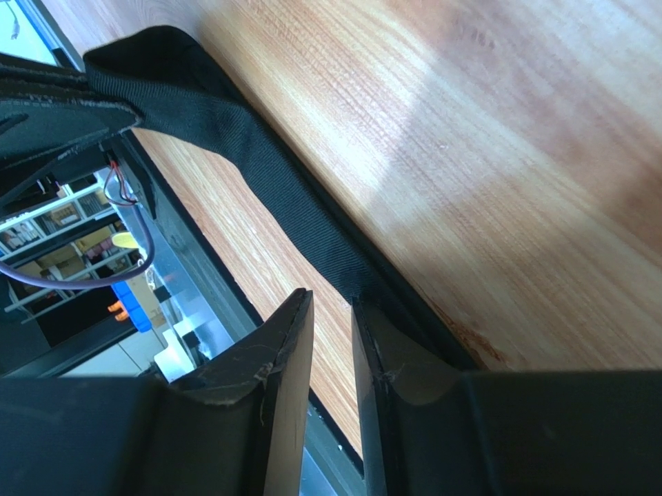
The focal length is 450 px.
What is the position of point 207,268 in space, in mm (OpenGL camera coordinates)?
(-108, -18, -389)

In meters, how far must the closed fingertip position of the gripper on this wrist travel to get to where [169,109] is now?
0.089

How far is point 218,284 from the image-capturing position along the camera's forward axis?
384 millimetres

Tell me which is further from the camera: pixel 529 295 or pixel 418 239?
pixel 418 239

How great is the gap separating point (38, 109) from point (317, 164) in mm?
97

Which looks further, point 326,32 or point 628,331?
point 326,32

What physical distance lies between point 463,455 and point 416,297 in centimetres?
9.0

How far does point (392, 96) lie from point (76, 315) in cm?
504.8

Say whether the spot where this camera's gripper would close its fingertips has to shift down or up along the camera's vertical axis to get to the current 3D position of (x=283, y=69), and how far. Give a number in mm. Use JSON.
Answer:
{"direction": "up", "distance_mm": 67}

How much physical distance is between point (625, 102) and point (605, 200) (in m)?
0.016

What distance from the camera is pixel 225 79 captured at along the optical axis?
0.156 m

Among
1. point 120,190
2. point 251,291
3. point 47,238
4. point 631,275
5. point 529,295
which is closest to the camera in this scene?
point 631,275

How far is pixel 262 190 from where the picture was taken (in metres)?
0.165

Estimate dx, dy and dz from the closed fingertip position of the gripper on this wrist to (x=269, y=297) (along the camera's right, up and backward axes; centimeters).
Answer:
(-3.8, -1.4, -12.3)

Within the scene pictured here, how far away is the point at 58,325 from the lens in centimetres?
434.0

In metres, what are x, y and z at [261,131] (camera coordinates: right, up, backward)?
(-0.023, 0.039, -0.147)

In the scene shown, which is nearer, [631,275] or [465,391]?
[465,391]

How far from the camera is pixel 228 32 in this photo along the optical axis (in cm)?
14.1

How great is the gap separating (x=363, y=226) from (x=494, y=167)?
0.184ft

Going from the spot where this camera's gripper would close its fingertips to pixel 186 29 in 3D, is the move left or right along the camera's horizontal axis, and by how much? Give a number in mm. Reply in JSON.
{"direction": "left", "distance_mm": 55}

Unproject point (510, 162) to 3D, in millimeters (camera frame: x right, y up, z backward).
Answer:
(32, 15, -78)

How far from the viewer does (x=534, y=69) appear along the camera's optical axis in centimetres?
6.6

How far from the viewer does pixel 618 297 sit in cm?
7.4

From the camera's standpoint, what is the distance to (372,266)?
132 millimetres

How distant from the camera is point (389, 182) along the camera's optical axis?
11.1 cm

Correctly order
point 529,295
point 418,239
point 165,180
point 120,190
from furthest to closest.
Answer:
1. point 120,190
2. point 165,180
3. point 418,239
4. point 529,295

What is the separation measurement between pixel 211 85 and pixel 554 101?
125mm
